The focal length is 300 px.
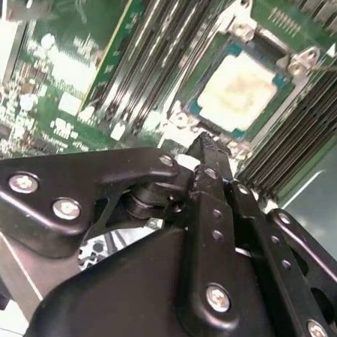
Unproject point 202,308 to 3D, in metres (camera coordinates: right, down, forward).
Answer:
(0.007, 0.027, 0.057)

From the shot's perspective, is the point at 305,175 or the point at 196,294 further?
the point at 305,175

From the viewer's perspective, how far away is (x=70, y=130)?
0.225 metres

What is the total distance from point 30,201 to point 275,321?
64 millimetres

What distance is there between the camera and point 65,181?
79mm

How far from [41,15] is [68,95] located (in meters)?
0.060

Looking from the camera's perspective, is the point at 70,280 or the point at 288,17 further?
the point at 288,17

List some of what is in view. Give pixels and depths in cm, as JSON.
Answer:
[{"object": "cpu", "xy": [241, 85], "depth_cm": 19.3}]

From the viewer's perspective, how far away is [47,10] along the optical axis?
0.160m

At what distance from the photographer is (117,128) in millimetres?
205

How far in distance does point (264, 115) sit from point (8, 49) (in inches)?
6.81

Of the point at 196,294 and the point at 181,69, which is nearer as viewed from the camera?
the point at 196,294

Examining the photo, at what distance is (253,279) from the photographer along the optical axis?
0.082 m

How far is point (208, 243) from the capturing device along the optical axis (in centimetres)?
7.6

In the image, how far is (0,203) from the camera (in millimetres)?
65

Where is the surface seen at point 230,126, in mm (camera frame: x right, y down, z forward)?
(44, -29, 209)

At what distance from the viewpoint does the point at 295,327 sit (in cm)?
6.3
